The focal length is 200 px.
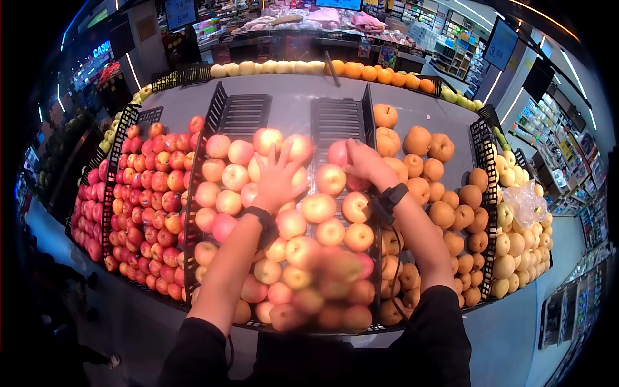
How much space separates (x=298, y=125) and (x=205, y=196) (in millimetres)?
365

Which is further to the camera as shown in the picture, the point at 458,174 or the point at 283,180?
the point at 458,174

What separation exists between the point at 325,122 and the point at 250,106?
10.61 inches

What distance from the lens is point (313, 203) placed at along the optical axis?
49.0 cm

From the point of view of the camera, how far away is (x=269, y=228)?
1.423 feet

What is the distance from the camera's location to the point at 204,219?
0.48 meters

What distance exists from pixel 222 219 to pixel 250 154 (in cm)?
19.5

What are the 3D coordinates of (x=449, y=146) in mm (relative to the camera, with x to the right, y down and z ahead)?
(430, -164, 541)

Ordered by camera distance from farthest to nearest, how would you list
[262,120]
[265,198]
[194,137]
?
[262,120], [194,137], [265,198]

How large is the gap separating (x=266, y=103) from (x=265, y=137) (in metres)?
0.19

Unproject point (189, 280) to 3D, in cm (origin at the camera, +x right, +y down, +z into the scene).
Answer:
(-36.8, 23.9, 43.7)

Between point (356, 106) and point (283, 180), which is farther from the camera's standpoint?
point (356, 106)

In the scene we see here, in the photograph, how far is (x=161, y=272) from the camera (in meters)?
0.46

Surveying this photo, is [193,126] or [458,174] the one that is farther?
[458,174]

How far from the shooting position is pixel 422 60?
217.7cm

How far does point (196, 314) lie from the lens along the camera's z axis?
0.21 metres

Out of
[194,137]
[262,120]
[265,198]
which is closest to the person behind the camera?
[265,198]

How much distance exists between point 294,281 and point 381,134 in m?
0.47

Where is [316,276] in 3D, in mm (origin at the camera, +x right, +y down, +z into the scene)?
(-9, 221, 520)

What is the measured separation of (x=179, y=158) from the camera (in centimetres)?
50.9

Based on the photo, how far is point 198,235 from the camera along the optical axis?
534 mm

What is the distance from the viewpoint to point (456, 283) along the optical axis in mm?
494

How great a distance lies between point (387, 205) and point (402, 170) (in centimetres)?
18.5
